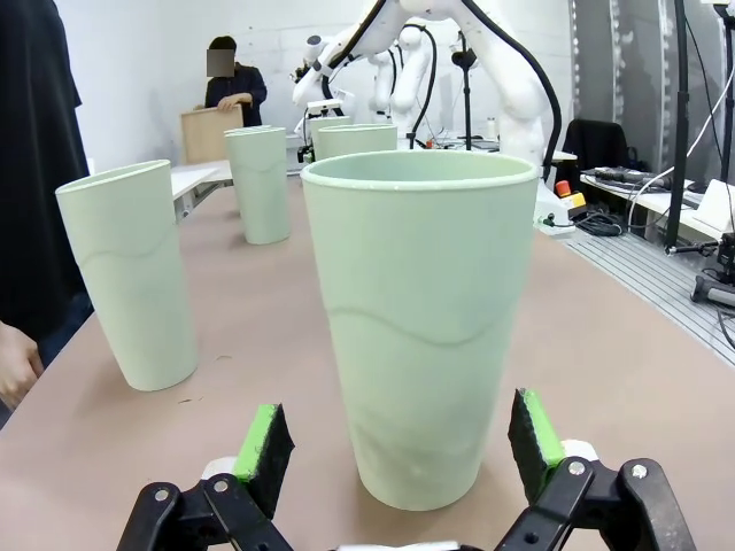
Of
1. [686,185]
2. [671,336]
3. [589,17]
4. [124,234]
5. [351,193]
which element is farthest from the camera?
[589,17]

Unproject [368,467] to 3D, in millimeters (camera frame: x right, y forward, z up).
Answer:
(0, 189, -89)

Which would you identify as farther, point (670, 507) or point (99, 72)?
point (99, 72)

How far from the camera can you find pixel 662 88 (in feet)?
8.456

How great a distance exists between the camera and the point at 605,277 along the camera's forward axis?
1.396 feet

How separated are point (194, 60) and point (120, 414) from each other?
146.87 inches

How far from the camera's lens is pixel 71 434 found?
0.764 ft

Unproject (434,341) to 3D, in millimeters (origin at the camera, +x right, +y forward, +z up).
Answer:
(22, 136, -19)

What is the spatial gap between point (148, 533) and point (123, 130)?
8.746 ft

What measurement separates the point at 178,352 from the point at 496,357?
23.6 cm

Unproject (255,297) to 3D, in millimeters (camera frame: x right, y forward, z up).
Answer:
(-119, 426, -15)

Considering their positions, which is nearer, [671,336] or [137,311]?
[137,311]

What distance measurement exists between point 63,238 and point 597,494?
2.245ft

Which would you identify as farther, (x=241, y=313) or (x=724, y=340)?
(x=724, y=340)

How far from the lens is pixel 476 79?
3.067 m

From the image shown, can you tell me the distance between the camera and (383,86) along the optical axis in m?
2.521

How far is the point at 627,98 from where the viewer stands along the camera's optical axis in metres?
2.999

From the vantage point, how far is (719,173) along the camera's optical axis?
92.36 inches

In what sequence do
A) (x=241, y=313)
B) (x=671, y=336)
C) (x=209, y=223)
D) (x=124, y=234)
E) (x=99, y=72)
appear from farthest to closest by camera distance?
(x=99, y=72) > (x=209, y=223) > (x=241, y=313) > (x=671, y=336) > (x=124, y=234)

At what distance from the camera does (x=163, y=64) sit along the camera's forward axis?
280.9cm

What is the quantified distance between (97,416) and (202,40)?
3.766m

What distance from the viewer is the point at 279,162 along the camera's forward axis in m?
0.555

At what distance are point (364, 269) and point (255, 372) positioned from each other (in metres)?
0.209
